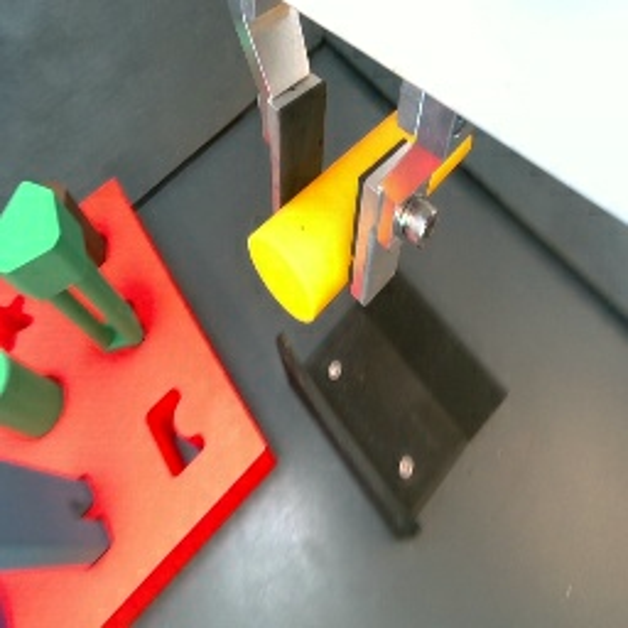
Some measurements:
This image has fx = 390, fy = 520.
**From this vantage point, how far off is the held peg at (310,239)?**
13.6 cm.

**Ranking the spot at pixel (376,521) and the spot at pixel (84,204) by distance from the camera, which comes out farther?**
The spot at pixel (84,204).

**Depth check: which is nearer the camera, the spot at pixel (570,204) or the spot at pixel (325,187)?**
The spot at pixel (325,187).

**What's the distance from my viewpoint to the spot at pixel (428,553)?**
26.9 cm.

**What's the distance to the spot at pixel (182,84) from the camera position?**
37.6 cm.

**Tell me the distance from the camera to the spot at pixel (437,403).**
29.4 cm.

